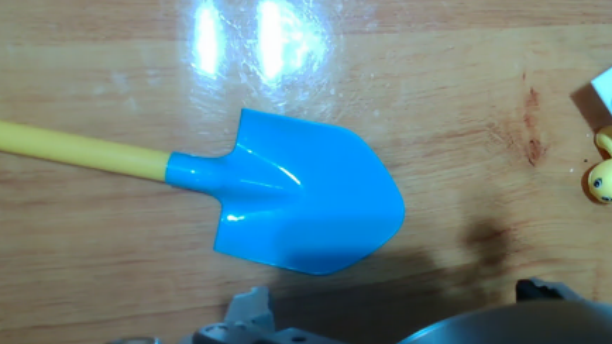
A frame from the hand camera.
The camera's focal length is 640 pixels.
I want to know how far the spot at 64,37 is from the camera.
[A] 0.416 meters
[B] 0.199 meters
[A]
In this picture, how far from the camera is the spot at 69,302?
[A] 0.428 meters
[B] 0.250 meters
[A]
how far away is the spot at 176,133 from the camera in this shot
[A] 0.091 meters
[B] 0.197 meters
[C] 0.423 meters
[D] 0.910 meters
[C]
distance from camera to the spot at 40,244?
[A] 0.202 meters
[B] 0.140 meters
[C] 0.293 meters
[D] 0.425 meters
[D]
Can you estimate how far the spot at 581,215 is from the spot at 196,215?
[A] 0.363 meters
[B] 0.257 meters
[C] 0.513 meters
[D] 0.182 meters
[B]
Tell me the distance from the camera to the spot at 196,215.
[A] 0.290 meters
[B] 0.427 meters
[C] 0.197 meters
[B]
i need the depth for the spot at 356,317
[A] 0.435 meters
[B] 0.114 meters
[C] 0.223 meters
[A]
